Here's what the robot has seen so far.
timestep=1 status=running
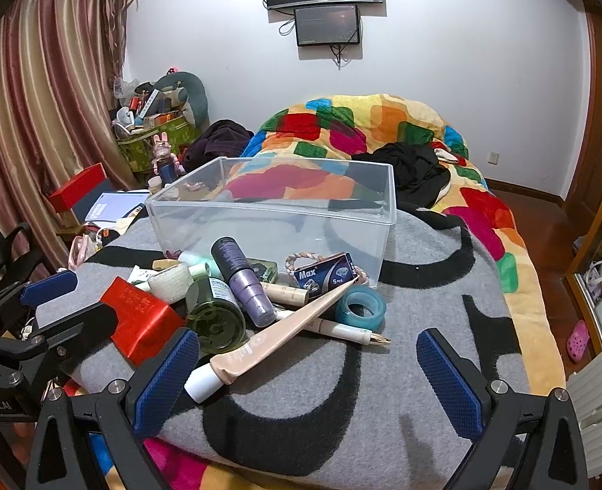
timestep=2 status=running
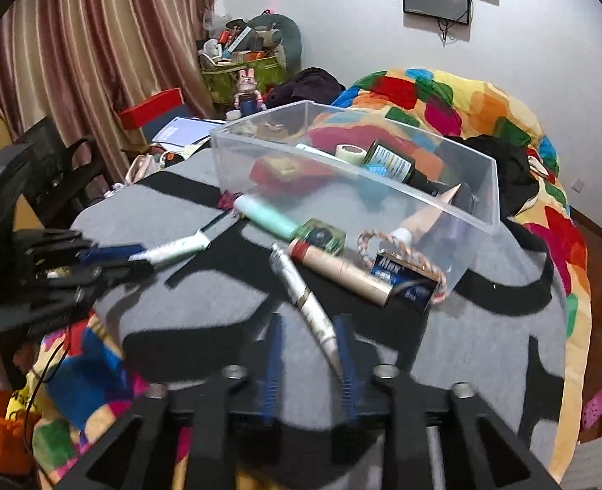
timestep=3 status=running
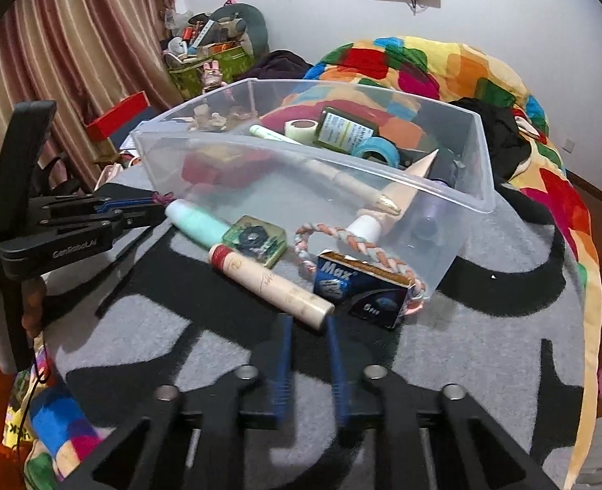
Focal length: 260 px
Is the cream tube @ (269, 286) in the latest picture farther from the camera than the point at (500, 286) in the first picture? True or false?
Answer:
False.
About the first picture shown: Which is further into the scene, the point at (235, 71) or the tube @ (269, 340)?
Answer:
point at (235, 71)
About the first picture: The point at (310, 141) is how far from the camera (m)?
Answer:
0.819
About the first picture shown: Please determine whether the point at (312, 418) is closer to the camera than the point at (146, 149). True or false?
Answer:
True.
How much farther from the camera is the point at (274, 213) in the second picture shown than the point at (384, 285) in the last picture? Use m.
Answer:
0.113
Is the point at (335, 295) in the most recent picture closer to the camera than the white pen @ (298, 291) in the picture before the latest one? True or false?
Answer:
True.
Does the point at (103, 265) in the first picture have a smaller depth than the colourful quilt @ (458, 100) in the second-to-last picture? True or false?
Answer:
True.
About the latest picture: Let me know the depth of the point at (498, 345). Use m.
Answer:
0.108
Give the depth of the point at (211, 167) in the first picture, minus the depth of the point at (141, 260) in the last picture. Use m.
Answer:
0.182
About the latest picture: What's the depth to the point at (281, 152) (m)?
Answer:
0.115
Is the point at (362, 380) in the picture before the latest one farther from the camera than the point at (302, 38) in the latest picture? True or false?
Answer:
False.
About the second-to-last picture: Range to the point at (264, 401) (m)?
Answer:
0.066
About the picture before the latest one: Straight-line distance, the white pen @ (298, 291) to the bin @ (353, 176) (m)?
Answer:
0.085
